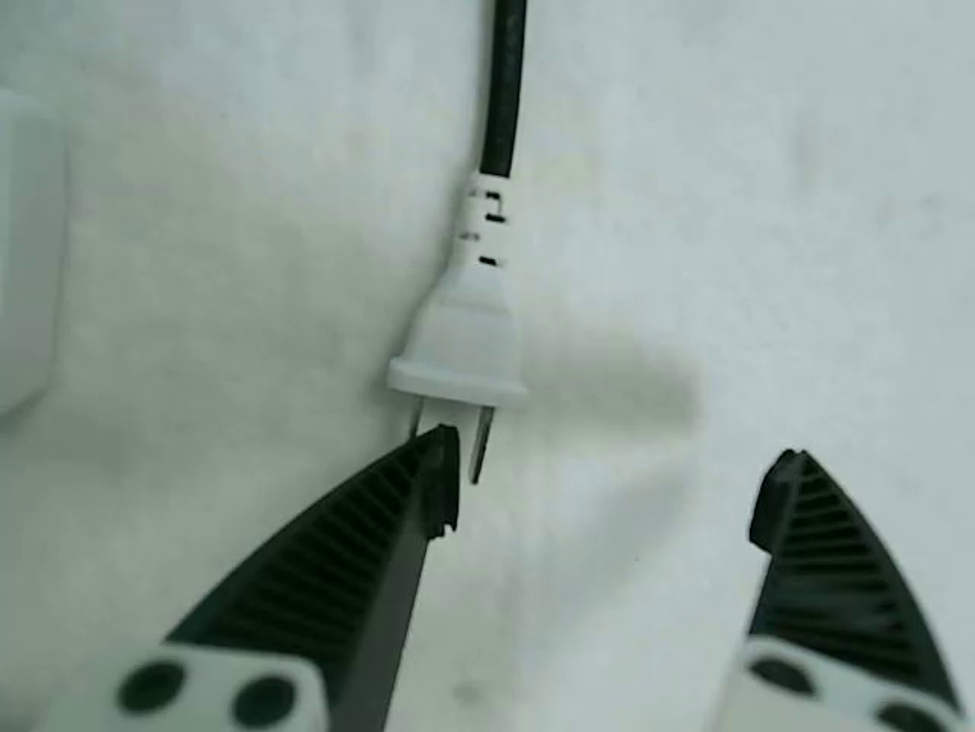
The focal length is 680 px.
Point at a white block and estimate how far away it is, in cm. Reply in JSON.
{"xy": [23, 260], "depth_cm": 10.7}
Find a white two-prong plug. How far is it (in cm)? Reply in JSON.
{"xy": [457, 337], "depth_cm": 11.4}
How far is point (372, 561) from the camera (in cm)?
9.4
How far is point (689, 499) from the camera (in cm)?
13.8
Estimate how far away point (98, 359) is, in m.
0.119
